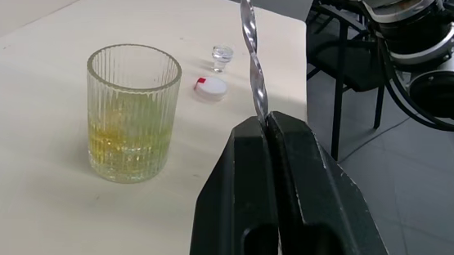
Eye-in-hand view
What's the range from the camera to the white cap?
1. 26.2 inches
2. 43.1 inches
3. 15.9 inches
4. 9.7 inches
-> 3
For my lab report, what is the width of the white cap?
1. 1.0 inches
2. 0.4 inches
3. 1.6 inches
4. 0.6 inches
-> 3
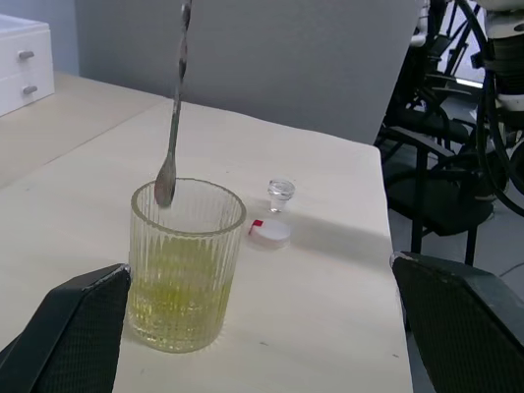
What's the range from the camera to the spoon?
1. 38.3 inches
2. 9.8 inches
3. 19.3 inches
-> 2
